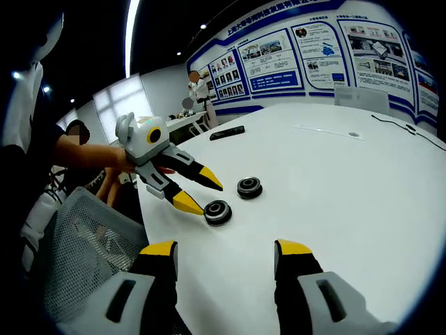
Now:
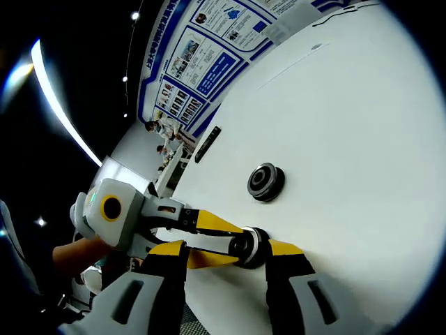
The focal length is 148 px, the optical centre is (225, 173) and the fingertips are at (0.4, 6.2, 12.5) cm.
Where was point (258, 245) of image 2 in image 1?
[223, 215]
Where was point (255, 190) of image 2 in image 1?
[241, 187]
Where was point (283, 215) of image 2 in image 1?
[246, 209]
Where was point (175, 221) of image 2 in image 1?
[185, 165]
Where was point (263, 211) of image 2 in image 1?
[236, 201]
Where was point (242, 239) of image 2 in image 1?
[218, 205]
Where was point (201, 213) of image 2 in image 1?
[204, 169]
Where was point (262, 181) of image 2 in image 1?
[248, 185]
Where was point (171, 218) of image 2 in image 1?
[184, 162]
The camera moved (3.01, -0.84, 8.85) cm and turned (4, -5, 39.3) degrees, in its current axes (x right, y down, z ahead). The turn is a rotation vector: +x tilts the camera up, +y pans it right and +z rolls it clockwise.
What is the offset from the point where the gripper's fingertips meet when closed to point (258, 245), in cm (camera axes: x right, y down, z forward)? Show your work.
Match in image 1: (223, 215)
Lens distortion: too large to triangulate
Depth by eye ≈ 11.6 cm
Right of the camera ≈ 2.9 cm
Down from the camera ≈ 6.3 cm
From the fingertips = (right, down, depth) − fingertips = (2.9, 6.3, 11.6) − (0.4, 6.2, 12.5) = (2.5, 0.1, -0.9) cm
Would the fingertips close on that exact spot? maybe
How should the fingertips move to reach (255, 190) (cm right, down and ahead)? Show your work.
Match in image 1: (241, 187)
Lens distortion: small
With the camera's turn undone = (241, 187) rotated by (-4, 5, -39.3) degrees = (262, 179)
Parallax in y = 179 − 190 = -11 px
Pixels from centre = 179 − 173 = 6 px
Depth = (focal length × move down − pixels from centre × move ahead) / parallax = (148 × (-0.84) − 6 × 8.85) / (-11) = (-124.32 − 53.1) / (-11) = -177.42 / (-11) = 16.1 cm
Right of the camera = (x − centre x) × depth / focal length = (255 − 225) × 16.1 / 148 = 3.3 cm
Down from the camera = (y − centre y) × depth / focal length = (190 − 173) × 16.1 / 148 = 1.8 cm
From the fingertips = (right, down, depth) − fingertips = (3.3, 1.8, 16.1) − (0.4, 6.2, 12.5) = (2.9, -4.4, 3.6) cm
Would the fingertips close on that exact spot? no
